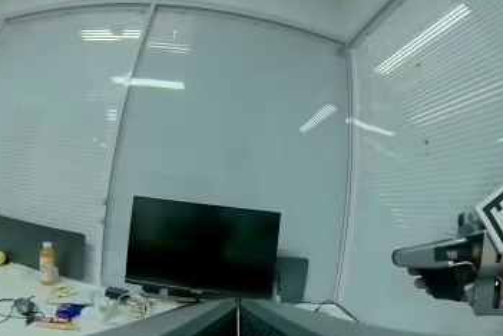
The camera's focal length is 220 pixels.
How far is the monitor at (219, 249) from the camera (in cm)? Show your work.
Actual size: about 60.1 cm
Opposite edges: (130, 239), (275, 256)
Size in pixels = sqrt((275 - 130)^2 + (256 - 239)^2) = 146 px
Depth = focal length * actual size / size in pixels = 220 * 60.1 / 146 = 90.6 cm
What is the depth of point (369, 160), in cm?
103.7
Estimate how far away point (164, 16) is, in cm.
105.5
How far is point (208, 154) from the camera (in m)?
1.04
